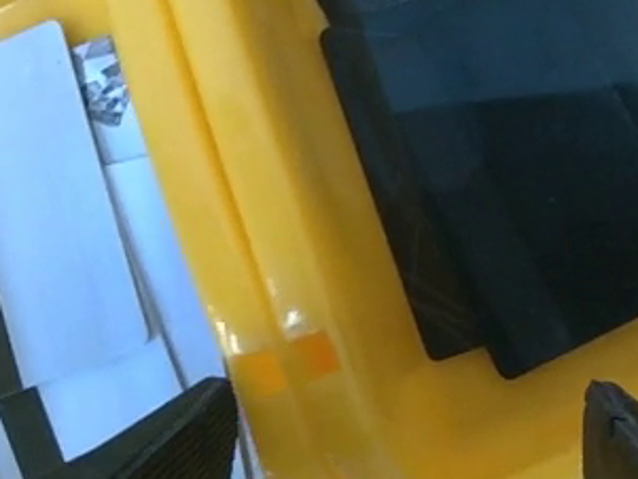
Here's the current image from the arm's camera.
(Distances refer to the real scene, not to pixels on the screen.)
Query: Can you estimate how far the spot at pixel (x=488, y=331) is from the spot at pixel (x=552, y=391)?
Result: around 2.0 centimetres
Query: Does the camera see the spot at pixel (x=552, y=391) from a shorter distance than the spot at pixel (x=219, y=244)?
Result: nope
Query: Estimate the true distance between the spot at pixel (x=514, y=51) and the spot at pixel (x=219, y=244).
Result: around 9.8 centimetres
